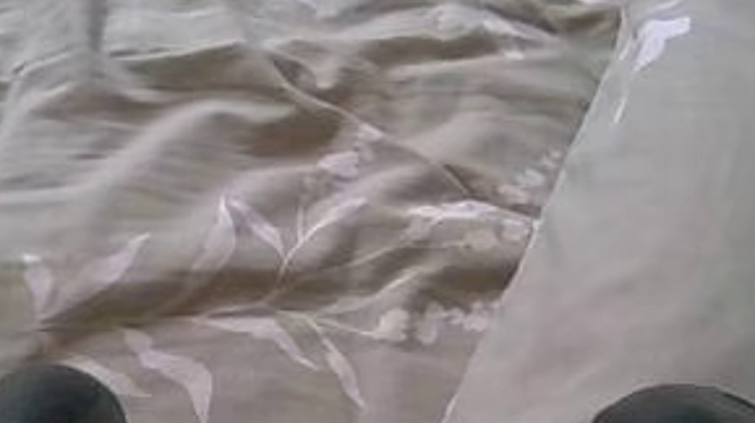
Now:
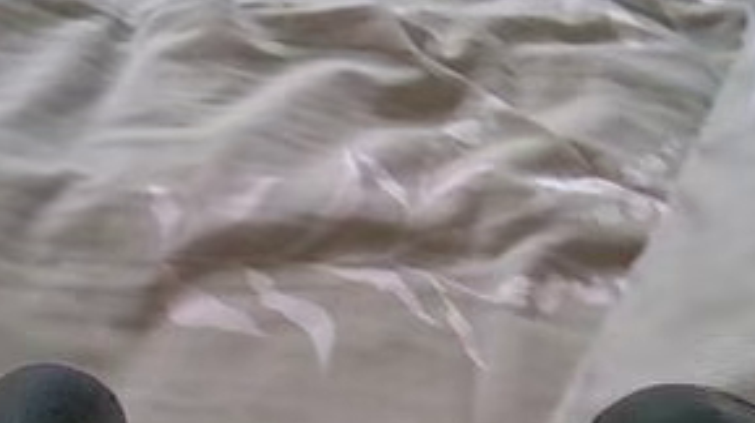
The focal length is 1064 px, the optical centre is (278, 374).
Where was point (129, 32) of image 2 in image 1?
[2, 90]
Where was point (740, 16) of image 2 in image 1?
[617, 17]
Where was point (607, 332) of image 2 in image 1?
[470, 372]
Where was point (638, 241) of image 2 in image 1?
[512, 263]
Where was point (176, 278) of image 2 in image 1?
[54, 345]
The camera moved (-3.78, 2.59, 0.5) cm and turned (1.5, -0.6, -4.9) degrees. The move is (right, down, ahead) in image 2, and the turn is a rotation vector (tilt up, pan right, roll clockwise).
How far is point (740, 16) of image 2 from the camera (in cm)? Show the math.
Same point in image 1: (617, 17)
Lens distortion: small
With the camera's turn undone = (617, 17) rotated by (-1.5, 0.6, 4.9) degrees = (655, 77)
Disparity in x = 655 - 740 = -85 px
Pixels from centre = 655 - 278 = 377 px
Depth = (focal length * move right - pixels from centre * move ahead) / disparity = (1064 * (-3.78) - 377 * 0.5) / (-85) = (-4021.92 - 188.5) / (-85) = -4210.42 / (-85) = 49.5 cm
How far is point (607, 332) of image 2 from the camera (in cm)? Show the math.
Same point in image 1: (470, 372)
Lens distortion: small
With the camera's turn undone = (470, 372) rotated by (-1.5, 0.6, 4.9) degrees = (480, 417)
Disparity in x = 480 - 607 = -127 px
Pixels from centre = 480 - 278 = 202 px
Depth = (focal length * move right - pixels from centre * move ahead) / disparity = (1064 * (-3.78) - 202 * 0.5) / (-127) = (-4021.92 - 101) / (-127) = -4122.92 / (-127) = 32.5 cm
